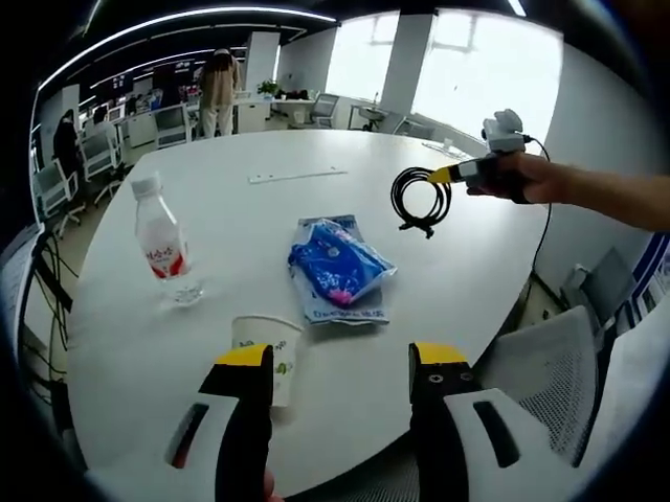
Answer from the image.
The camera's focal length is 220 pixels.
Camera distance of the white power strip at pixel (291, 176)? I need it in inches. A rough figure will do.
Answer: Depth: 22 inches.
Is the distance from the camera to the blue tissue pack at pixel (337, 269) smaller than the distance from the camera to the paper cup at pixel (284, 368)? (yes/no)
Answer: no
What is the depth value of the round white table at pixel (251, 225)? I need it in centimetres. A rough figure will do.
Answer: Approximately 38 centimetres.
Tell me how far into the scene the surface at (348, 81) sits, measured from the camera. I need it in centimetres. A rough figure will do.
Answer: Looks like 321 centimetres.
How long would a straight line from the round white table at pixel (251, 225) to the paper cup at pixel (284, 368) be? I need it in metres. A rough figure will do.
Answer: It's about 0.28 metres.
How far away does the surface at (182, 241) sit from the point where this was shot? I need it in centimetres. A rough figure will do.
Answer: The camera is 19 centimetres from the surface at (182, 241).
